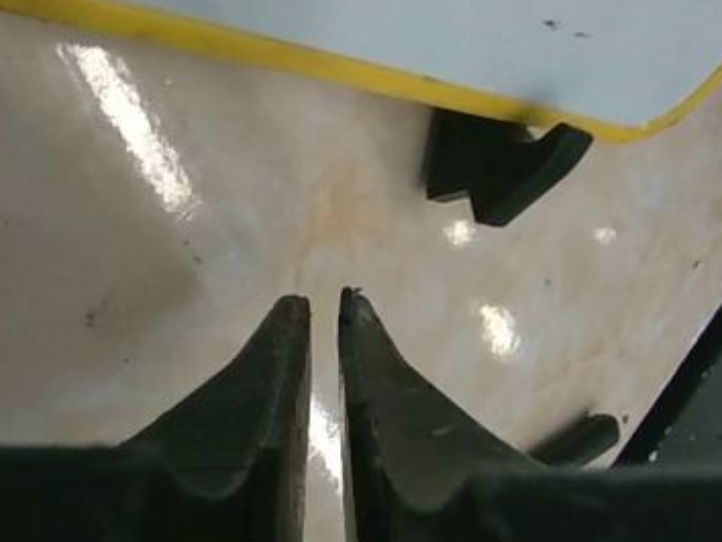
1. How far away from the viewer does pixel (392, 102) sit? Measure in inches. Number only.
7.4
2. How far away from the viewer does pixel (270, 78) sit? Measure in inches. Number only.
6.3
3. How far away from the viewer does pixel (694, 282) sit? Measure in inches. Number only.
12.9
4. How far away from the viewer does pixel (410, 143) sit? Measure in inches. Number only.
7.7
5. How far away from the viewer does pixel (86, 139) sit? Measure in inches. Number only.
5.4
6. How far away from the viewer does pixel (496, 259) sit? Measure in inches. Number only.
9.1
